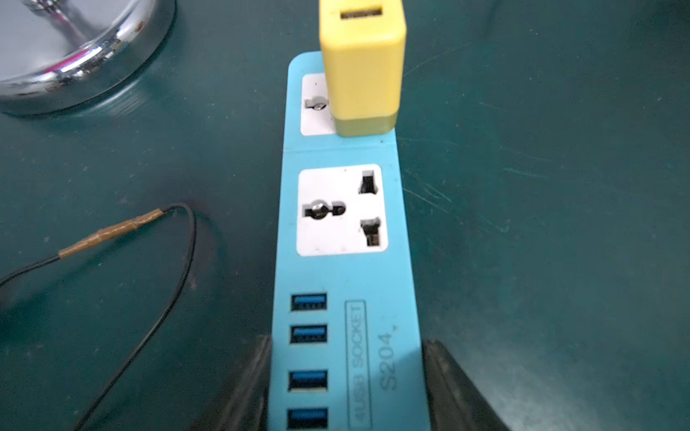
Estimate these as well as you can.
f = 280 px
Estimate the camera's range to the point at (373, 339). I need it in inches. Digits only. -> 3.0
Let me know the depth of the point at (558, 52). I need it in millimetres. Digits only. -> 154
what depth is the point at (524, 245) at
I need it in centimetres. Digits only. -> 12.1
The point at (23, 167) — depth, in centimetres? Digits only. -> 16.4
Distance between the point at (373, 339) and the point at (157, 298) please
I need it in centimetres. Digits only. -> 10.7
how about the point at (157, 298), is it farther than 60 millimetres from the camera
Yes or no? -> Yes.
